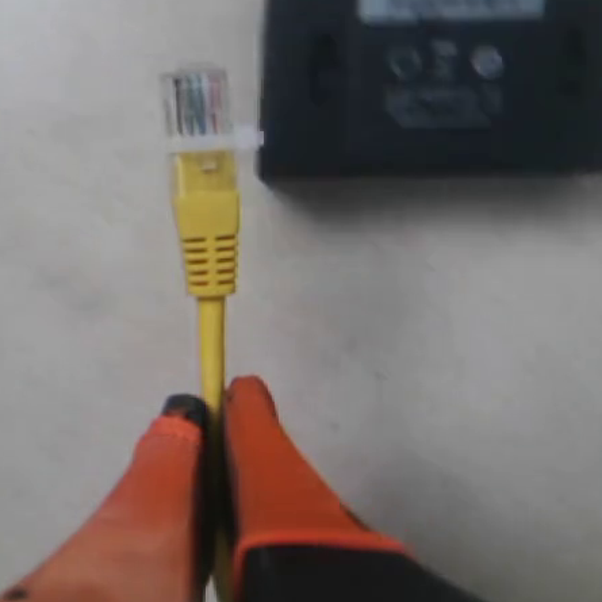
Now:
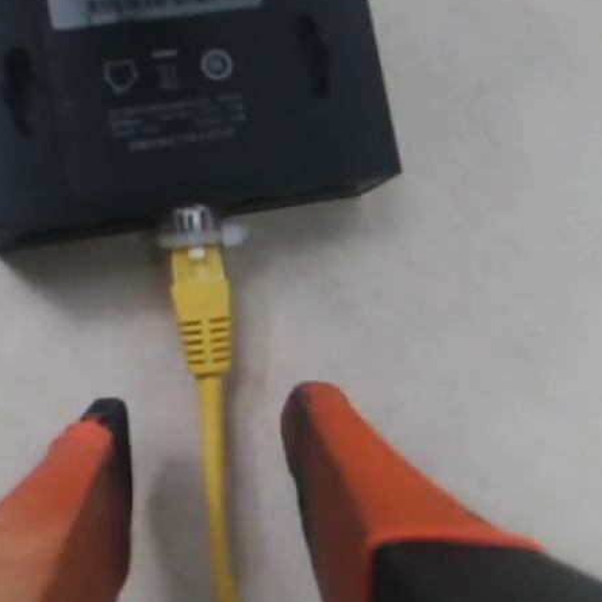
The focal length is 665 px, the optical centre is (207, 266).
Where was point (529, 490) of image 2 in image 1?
out of view
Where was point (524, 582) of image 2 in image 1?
on the gripper
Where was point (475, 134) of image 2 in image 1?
out of view
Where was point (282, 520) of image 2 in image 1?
[521, 412]
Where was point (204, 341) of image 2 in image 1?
moved
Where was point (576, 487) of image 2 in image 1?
out of view
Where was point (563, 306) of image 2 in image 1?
out of view
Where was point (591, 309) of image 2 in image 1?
out of view
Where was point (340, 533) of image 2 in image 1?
on the gripper
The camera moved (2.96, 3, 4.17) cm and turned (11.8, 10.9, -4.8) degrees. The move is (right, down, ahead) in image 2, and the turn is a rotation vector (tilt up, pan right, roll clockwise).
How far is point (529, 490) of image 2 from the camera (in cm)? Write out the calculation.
Same point in image 1: out of view, so can't triangulate
Depth ≈ 15.1 cm
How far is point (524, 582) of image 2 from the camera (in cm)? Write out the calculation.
Same point in image 1: it moves with the camera, so can't triangulate
Depth ≈ 6.2 cm
